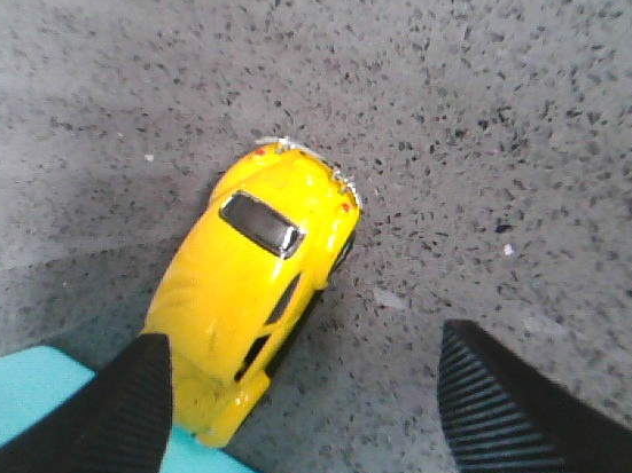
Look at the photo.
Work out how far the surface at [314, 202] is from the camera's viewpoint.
0.176 m.
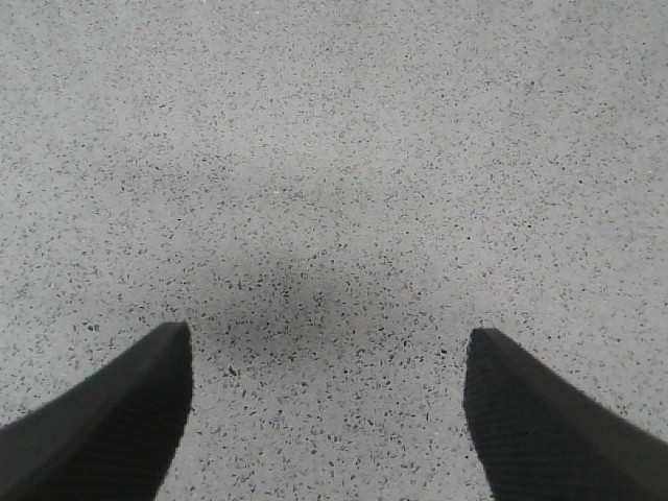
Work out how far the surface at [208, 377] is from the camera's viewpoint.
0.285 m.
